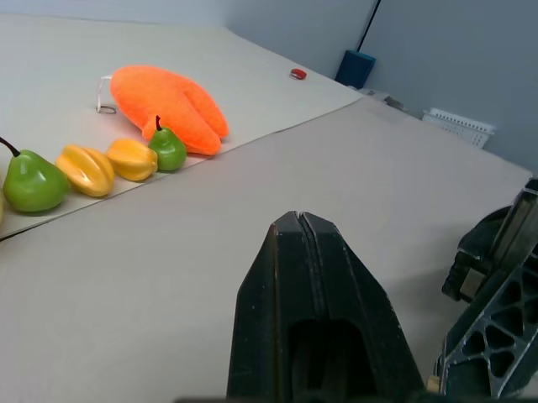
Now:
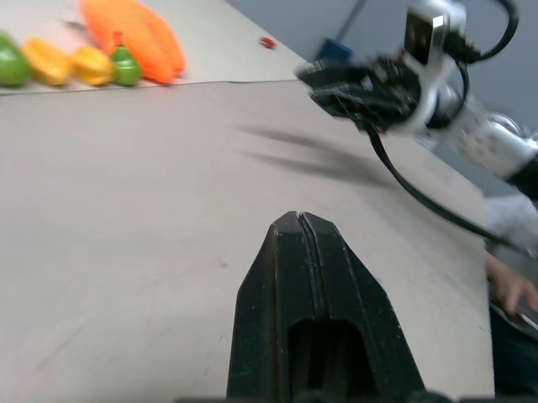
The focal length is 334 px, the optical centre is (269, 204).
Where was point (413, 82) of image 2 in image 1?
moved
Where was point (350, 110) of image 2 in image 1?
moved
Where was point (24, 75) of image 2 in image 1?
[63, 193]
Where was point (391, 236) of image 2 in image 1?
hidden
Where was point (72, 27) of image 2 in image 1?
[104, 112]
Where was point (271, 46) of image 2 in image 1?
[303, 77]
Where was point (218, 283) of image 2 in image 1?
out of view
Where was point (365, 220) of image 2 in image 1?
hidden
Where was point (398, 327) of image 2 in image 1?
on the gripper
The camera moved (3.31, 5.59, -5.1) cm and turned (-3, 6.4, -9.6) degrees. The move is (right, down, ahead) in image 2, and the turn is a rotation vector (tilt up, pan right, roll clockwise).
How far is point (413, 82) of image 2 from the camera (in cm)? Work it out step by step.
Same point in image 1: it moved, so can't triangulate
Depth ≈ 30.5 cm
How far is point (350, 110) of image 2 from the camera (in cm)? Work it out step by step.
Same point in image 1: it moved, so can't triangulate
Depth ≈ 32.0 cm
